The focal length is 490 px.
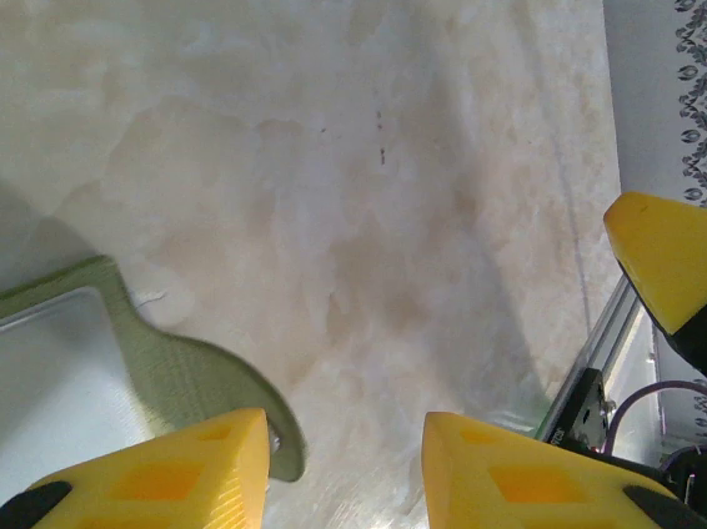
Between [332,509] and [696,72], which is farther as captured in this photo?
[696,72]

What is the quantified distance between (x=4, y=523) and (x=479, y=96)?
0.820ft

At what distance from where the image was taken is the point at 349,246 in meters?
0.183

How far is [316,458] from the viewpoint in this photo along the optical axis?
176 mm

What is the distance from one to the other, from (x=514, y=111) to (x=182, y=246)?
21.9cm

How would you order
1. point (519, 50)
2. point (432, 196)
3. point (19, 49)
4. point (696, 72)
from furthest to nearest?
point (696, 72), point (519, 50), point (432, 196), point (19, 49)

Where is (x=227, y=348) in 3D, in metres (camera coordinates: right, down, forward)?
(-0.037, 0.025, 0.146)

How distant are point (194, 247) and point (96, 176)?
31mm

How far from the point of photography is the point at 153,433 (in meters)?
0.123

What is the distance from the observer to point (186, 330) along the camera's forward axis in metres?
0.135

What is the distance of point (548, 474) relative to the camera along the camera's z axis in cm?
7.1

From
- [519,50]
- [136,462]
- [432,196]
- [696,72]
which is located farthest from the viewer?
[696,72]

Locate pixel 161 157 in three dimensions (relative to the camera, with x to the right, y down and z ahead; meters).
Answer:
(-0.050, -0.028, 0.127)

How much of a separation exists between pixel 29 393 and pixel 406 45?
0.181 metres

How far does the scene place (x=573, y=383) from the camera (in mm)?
380

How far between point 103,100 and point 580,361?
38.0cm

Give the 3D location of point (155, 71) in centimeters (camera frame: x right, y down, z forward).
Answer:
(-5.1, -5.0, 12.5)

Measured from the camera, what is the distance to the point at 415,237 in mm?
215

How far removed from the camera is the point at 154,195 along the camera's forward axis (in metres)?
0.126

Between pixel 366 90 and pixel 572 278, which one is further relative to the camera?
pixel 572 278

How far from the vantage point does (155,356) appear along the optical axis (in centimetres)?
12.4

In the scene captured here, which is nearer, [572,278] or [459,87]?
[459,87]

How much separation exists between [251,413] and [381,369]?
0.119 metres
